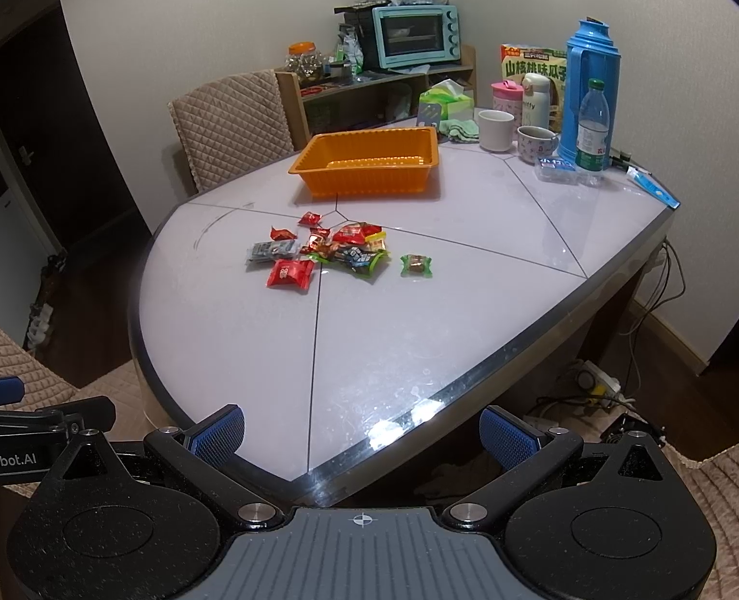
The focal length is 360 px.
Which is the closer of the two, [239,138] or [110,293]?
[239,138]

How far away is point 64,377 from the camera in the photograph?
141.9 cm

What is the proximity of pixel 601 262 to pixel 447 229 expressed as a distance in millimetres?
256

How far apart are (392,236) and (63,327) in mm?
2301

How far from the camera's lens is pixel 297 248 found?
552 mm

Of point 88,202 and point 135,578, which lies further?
point 88,202

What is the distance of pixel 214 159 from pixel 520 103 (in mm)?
1121

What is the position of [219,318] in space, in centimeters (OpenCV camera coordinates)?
(-21.4, 2.4, 48.7)

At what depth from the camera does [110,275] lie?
6.499 ft

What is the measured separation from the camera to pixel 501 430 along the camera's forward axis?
0.356 ft

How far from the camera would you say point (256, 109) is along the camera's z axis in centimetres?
125.4

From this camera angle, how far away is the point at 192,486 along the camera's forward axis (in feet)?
0.202

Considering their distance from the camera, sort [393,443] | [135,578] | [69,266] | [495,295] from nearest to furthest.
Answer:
1. [135,578]
2. [393,443]
3. [495,295]
4. [69,266]

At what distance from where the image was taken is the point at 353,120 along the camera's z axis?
66.50 inches

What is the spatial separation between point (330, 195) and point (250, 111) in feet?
2.870

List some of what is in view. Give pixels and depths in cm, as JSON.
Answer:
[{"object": "teal toaster oven", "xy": [414, 36], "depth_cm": 131.8}, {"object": "red packet", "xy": [289, 274], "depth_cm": 49.7}, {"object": "green-wrapped candy", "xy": [416, 266], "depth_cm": 49.2}]

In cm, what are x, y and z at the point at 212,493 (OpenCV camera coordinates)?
(-3.1, 3.8, 5.9)

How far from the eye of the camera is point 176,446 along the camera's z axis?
0.076 metres
